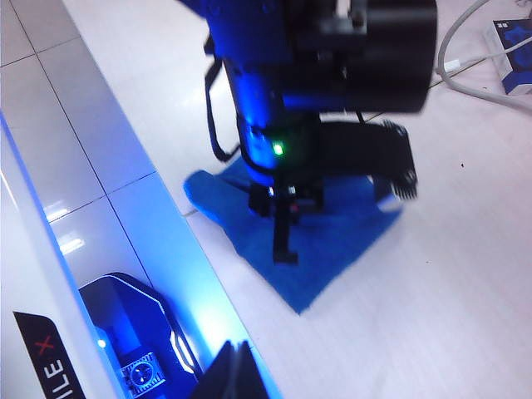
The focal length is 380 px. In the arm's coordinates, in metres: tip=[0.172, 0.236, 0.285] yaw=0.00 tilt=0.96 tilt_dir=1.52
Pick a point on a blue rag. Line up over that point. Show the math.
Blue rag: at (329, 238)
Spot straight below the gripper: (238, 356)
Gap right in the image ~ 0.082 m
Gap up in the image ~ 0.107 m
Image right, in the arm's axes = (cos(yaw), sin(yaw)) = (cos(0.00), sin(0.00)) = (1.000, 0.000)
Image up, in the arm's axes = (-sin(yaw), cos(yaw)) = (0.000, 1.000)
Move = gap right * image right + gap up * image up = 0.082 * (1.000, 0.000) + 0.107 * (0.000, 1.000) = (0.082, 0.107) m
Goal = tip + move = (0.172, 0.236) + (0.082, 0.107) = (0.254, 0.343) m
Length of the move = sqrt(0.082**2 + 0.107**2) = 0.135 m
Lined up before moving (within 0.02 m)? 0.135 >= 0.02, so no
